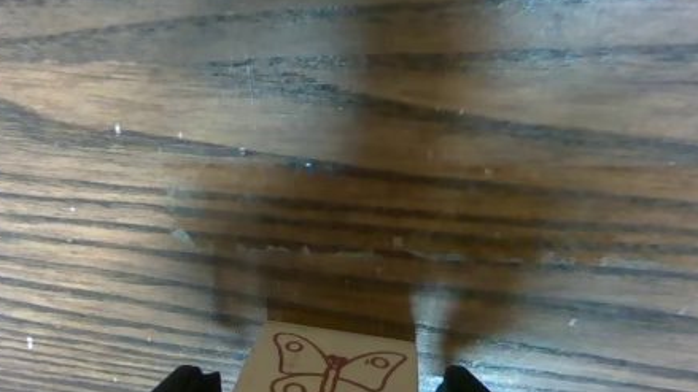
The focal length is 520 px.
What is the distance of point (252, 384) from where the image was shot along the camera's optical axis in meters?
0.09

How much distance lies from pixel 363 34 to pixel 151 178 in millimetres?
47

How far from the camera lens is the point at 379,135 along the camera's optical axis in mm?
90

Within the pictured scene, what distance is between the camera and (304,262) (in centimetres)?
9.9

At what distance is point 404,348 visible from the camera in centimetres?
9.9

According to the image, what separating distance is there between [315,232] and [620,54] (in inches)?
2.25

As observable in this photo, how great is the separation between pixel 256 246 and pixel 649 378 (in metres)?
0.08

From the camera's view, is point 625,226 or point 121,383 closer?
point 625,226

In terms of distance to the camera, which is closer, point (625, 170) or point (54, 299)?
point (625, 170)

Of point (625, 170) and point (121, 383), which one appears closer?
point (625, 170)

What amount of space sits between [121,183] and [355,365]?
5.6 cm

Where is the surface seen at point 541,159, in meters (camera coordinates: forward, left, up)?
(0.088, -0.032, 0.006)

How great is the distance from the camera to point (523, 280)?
96 mm

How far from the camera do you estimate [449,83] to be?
8.6cm

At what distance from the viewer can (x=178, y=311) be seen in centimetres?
10.5

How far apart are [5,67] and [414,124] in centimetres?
7.6

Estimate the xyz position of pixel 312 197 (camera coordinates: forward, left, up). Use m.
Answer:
(0.094, 0.007, 0.000)

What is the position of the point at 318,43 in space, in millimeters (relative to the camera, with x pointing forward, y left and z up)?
(86, 5, 25)

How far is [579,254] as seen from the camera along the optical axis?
9.3cm

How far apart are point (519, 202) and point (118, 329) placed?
0.282ft

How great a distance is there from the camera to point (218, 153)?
9.3cm
